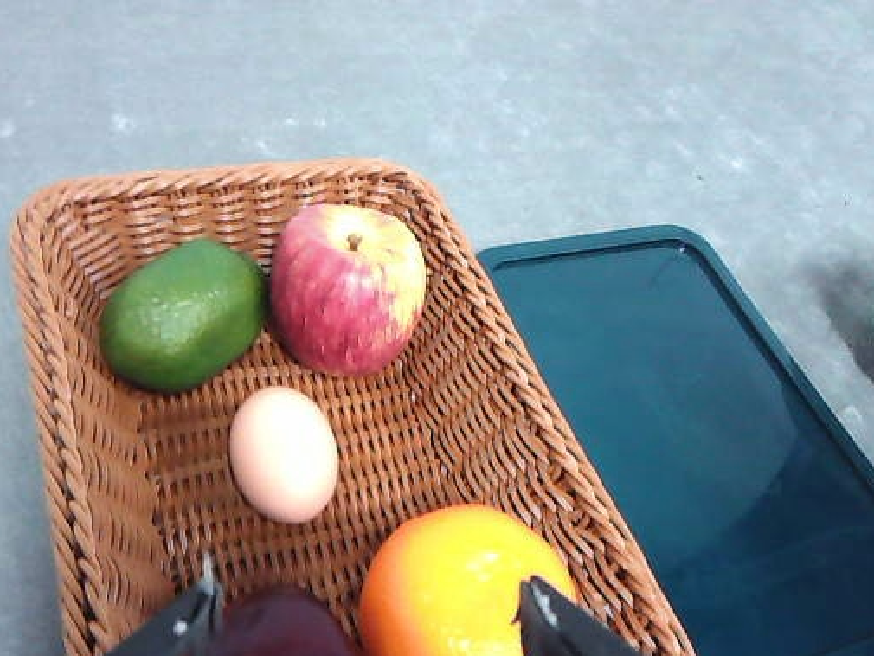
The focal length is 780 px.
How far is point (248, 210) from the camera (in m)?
0.383
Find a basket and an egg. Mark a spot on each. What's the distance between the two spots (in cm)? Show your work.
Basket: at (80, 450), depth ~ 28.0 cm
Egg: at (284, 454), depth ~ 30.8 cm
Difference in the image plane ~ 6.9 cm
Depth difference = 30.8 - 28.0 = 2.8 cm
Distance = sqrt(difference in the image plane**2 + depth difference**2) = sqrt(6.9**2 + 2.8**2) = 7.4 cm
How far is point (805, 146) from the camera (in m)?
0.594
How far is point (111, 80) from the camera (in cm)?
50.5
